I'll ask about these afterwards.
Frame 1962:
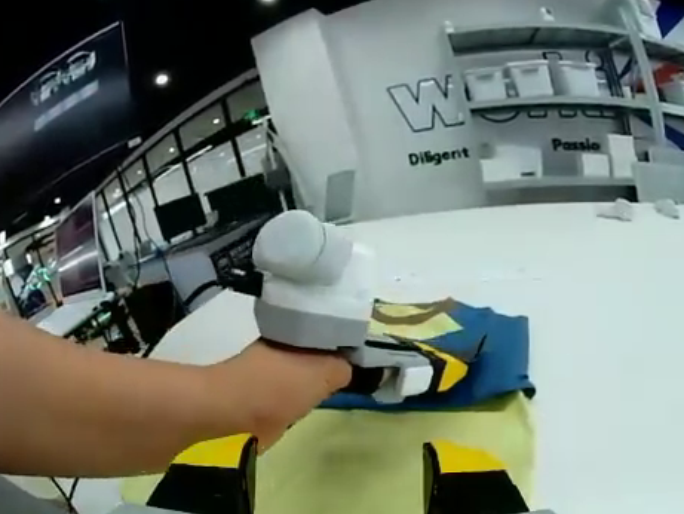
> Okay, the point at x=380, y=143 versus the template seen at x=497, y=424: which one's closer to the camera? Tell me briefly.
Closer: the template seen at x=497, y=424
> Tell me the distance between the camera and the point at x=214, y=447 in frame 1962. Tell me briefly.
Close to 8.4 centimeters.
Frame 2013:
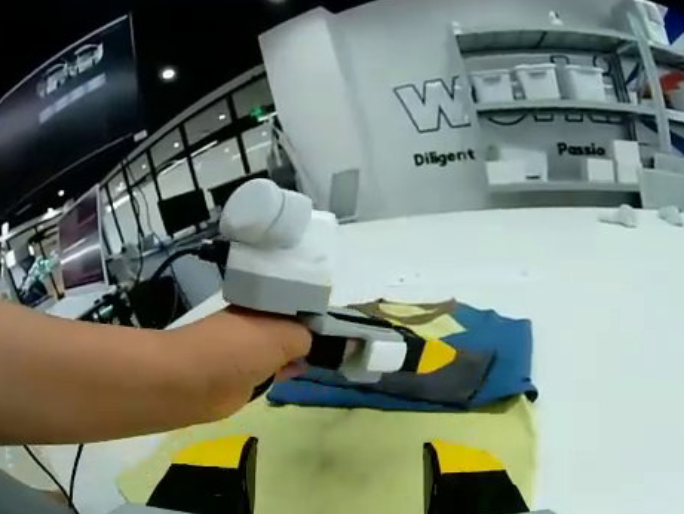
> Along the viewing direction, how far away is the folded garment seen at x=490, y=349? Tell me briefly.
About 30.7 centimeters from the camera.
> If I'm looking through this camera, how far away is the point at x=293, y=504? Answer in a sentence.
The point at x=293, y=504 sits about 18.4 centimeters away.
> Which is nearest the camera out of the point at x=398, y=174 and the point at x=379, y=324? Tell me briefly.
The point at x=379, y=324.
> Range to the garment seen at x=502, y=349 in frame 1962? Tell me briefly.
Maybe 29.3 centimeters.
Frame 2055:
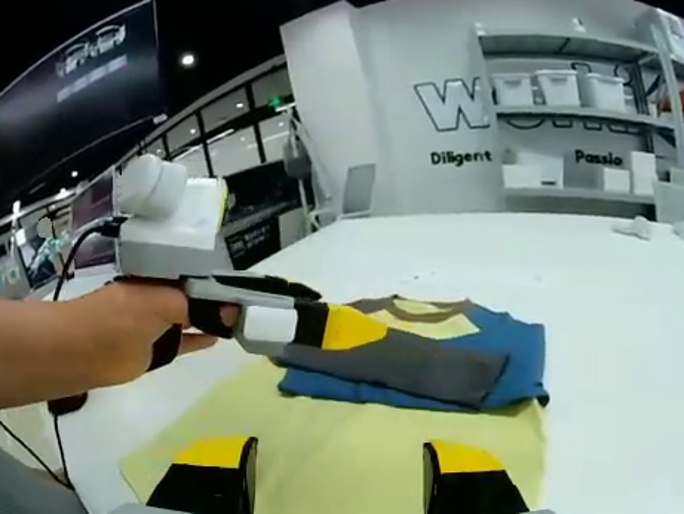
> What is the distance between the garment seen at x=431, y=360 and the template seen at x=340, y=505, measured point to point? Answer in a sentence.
My estimate is 18.8 centimeters.
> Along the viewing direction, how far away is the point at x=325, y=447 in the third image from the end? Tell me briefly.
Somewhere near 23.9 centimeters.
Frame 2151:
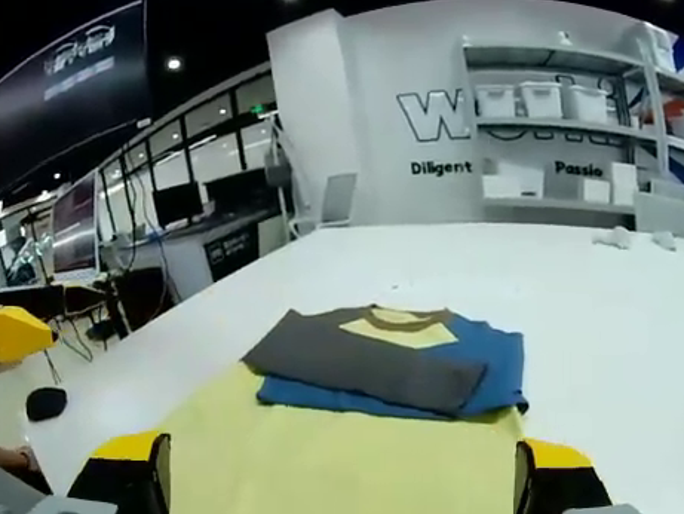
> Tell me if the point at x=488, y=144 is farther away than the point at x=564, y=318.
yep
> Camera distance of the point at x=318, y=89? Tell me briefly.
Estimated at 245.7 centimeters.
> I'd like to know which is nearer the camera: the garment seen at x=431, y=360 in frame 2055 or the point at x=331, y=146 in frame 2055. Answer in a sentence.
It looks like the garment seen at x=431, y=360 in frame 2055 is nearer.
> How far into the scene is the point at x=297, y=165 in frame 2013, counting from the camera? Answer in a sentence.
The camera is 263.8 centimeters from the point at x=297, y=165 in frame 2013.
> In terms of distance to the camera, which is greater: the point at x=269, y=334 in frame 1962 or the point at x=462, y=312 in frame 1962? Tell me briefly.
The point at x=462, y=312 in frame 1962, I'd say.
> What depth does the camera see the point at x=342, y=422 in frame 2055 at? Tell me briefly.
26.1 centimeters from the camera.
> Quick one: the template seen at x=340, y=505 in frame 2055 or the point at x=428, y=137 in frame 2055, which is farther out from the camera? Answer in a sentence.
The point at x=428, y=137 in frame 2055 is the more distant one.
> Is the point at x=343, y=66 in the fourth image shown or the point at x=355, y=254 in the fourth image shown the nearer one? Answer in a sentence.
The point at x=355, y=254 in the fourth image shown is in front.
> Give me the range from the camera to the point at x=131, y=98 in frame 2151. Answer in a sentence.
It's 52.0 centimeters away.
